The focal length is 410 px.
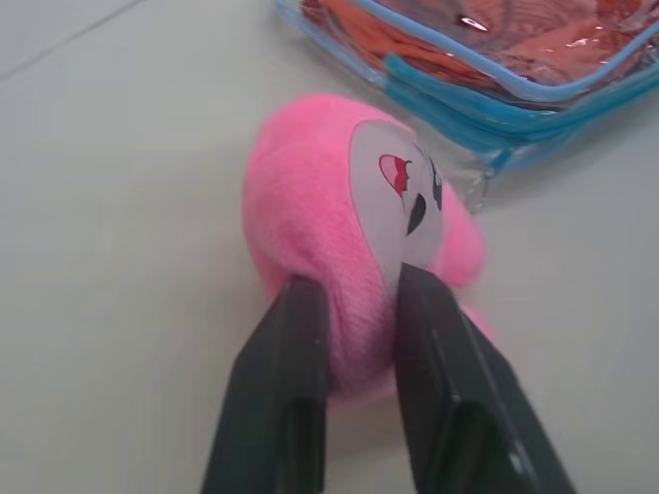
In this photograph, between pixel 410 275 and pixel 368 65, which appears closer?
pixel 410 275

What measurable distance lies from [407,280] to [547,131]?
4.44 inches

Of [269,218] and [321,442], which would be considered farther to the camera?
[269,218]

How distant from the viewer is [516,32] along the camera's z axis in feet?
0.578

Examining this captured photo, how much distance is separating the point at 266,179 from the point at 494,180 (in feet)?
0.364

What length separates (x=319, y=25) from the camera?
0.195 metres

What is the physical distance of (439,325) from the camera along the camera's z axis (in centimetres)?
6.6

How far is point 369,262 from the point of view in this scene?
7.8 cm

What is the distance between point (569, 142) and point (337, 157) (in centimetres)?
12.8

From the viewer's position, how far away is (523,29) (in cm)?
17.7

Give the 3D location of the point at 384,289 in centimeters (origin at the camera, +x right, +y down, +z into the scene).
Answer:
(1.1, 0.8, 7.9)

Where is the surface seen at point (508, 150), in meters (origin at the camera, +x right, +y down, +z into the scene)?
(0.069, -0.038, 0.155)

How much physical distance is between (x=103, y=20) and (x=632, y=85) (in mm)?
298

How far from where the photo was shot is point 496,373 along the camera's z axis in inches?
2.49

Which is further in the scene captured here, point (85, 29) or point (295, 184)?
point (85, 29)

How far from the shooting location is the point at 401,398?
7.3cm

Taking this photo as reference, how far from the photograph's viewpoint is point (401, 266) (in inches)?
3.39

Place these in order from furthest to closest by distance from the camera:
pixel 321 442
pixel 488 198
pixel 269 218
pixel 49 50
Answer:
pixel 49 50
pixel 488 198
pixel 269 218
pixel 321 442

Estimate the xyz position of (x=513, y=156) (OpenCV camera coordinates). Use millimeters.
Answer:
(73, -37, 160)

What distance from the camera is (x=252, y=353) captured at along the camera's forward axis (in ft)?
0.215

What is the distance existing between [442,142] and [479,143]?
0.017 metres

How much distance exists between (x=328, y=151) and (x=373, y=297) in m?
0.034

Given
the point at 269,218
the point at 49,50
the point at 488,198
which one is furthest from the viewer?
the point at 49,50
